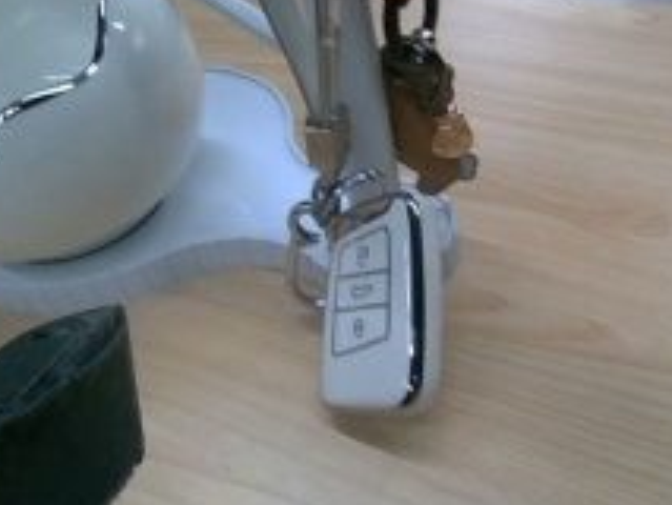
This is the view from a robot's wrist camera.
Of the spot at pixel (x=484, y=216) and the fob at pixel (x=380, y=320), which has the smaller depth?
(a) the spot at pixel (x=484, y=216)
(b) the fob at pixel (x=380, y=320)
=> b
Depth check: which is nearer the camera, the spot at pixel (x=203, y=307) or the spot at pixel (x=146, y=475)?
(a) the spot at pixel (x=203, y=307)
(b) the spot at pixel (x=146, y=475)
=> b
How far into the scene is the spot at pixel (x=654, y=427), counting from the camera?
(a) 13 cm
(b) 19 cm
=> b
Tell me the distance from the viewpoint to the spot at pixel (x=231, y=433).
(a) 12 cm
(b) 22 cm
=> b
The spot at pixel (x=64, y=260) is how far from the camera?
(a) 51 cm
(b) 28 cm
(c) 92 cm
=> b
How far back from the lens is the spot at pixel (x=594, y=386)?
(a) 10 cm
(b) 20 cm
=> b
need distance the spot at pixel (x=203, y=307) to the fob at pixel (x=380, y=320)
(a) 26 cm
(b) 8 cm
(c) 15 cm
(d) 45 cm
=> b
